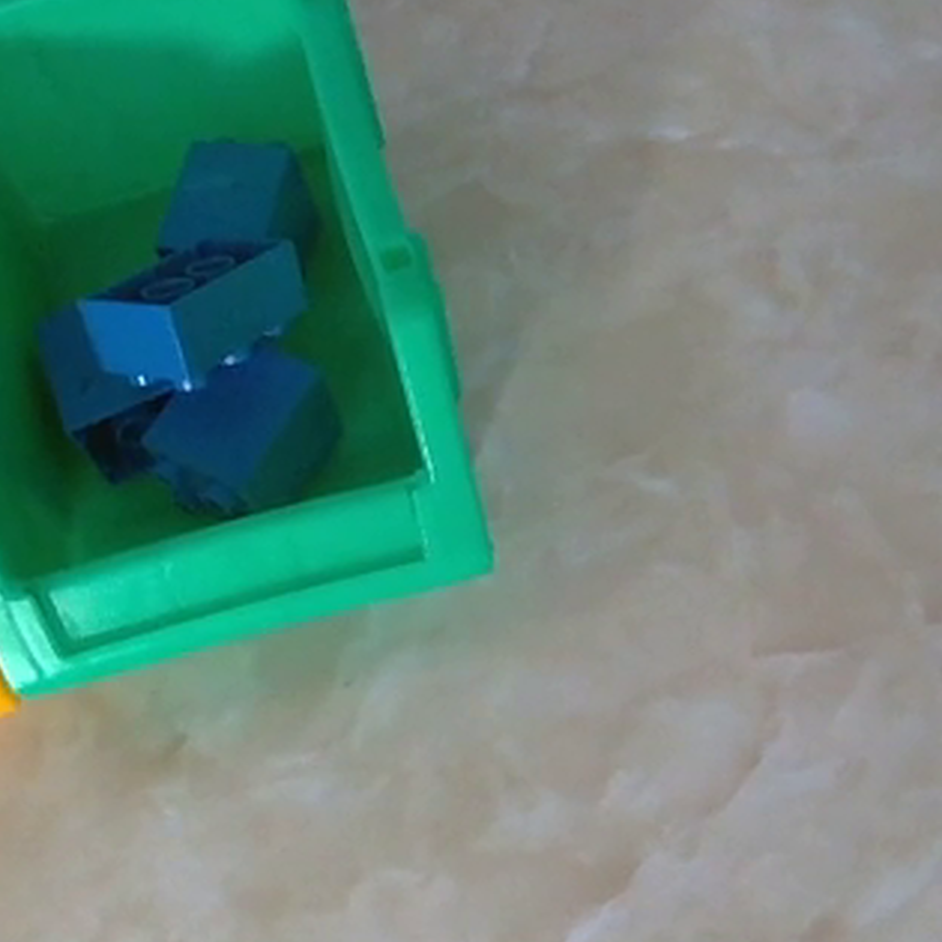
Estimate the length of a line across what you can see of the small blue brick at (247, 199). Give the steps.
Physical span ≈ 4.0 cm
Endpoints: (173, 196), (313, 202)
Span in pixels = sqrt((313 - 173)^2 + (202 - 196)^2) = 140 px
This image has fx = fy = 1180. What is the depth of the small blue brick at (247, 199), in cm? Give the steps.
Distance = focal length * physical span / span in pixels = 1180 * 4.0 / 140 = 33.7 cm
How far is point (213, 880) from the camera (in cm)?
29.1
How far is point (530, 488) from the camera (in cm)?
32.4
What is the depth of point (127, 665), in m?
0.28
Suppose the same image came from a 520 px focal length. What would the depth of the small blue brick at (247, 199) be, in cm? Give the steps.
Distance = focal length * physical span / span in pixels = 520 * 4.0 / 140 = 14.9 cm
